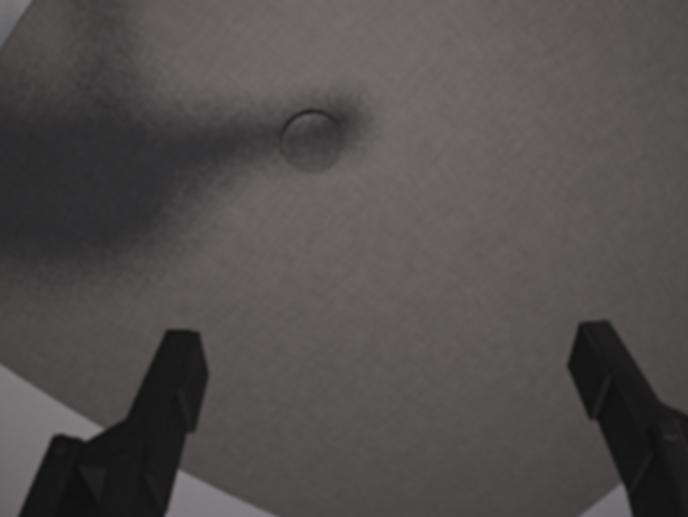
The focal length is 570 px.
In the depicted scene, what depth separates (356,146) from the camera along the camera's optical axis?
1.364ft

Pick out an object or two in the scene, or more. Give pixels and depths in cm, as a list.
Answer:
- cap (311, 142): 39.6 cm

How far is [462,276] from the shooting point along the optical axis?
0.479m

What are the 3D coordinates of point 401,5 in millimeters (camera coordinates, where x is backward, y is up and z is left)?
(-371, 177, -39)

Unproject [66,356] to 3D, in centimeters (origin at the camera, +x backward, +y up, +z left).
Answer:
(-46.9, -8.9, 25.0)

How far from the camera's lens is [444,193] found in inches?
17.39

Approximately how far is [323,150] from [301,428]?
27.7 centimetres

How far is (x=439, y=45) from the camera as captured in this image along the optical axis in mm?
388

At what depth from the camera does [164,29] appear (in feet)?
1.178

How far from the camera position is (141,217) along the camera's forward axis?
0.420m

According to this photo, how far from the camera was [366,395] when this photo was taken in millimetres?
527

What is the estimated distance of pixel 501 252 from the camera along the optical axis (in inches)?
18.63
